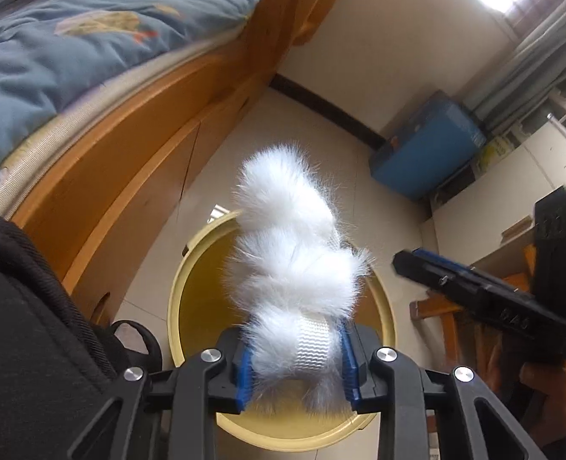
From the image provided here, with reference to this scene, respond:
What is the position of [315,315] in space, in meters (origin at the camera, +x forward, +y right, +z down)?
(0.088, 0.011, 0.030)

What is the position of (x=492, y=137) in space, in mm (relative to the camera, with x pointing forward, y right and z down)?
(786, 867, -405)

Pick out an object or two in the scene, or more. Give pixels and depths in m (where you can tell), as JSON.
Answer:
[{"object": "woven band", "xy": [313, 344]}, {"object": "wooden chair", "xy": [438, 311], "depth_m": 0.652}, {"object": "yellow bin", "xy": [178, 298], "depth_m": 0.228}, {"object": "blue box", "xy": [425, 149], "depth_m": 0.862}]

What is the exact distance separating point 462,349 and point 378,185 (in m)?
0.703

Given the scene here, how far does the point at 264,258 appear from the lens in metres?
0.095

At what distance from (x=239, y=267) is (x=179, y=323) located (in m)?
0.169

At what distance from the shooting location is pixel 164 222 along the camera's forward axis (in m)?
0.530

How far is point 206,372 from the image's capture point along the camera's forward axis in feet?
0.215

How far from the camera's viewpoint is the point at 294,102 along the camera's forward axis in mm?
1073

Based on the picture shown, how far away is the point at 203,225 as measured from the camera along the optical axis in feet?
1.930

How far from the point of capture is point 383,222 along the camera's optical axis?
899mm

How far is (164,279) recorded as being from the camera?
48.8cm

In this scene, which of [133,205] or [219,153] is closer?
[133,205]

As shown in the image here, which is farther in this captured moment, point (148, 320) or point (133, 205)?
point (148, 320)

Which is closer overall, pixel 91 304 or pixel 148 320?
pixel 91 304

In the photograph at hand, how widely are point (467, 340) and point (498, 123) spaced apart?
2.891 feet

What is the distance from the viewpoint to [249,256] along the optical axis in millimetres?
97

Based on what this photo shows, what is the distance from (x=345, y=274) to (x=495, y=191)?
923 millimetres
